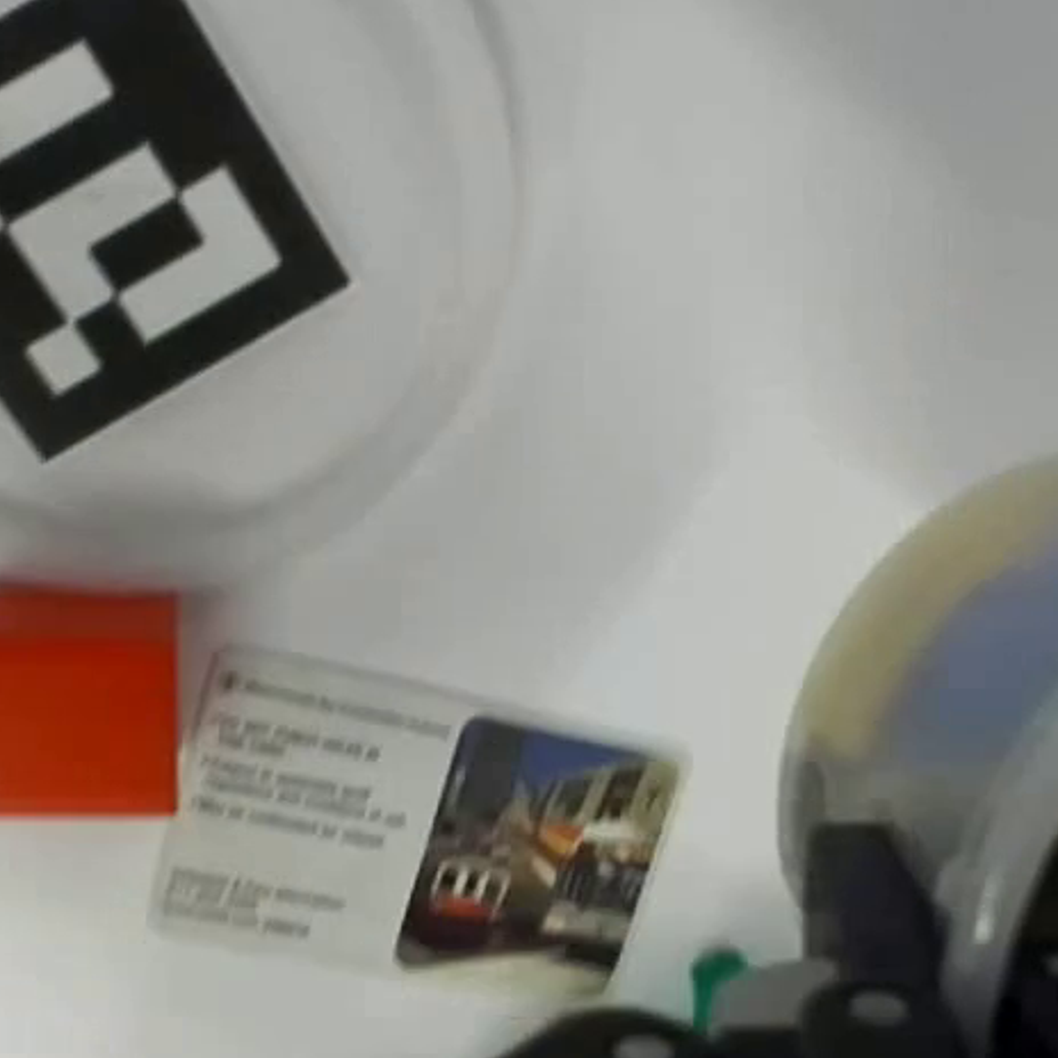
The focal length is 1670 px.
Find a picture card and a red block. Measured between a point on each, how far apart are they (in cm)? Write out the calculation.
Picture card: pixel (422, 819), depth ≈ 29.3 cm
Red block: pixel (78, 703), depth ≈ 24.3 cm
Offset across the image ≈ 4.9 cm
Depth offset = 29.3 - 24.3 = 5.0 cm
Straight-line distance = sqrt(offset across the image^2 + depth offset^2) = sqrt(4.9^2 + 5.0^2) = 7.0 cm
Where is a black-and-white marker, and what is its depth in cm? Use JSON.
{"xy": [83, 194], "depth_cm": 24.6}
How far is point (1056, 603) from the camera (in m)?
0.156
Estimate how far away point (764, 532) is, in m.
0.288
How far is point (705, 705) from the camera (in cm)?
29.7
